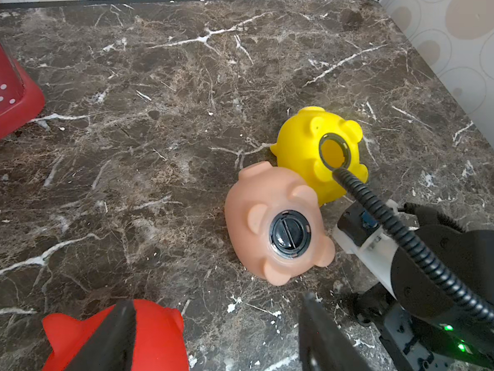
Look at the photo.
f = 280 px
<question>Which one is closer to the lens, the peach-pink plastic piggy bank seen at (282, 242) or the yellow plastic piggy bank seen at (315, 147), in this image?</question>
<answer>the peach-pink plastic piggy bank</answer>
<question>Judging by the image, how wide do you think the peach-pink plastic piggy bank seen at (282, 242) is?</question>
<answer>9.5 cm</answer>
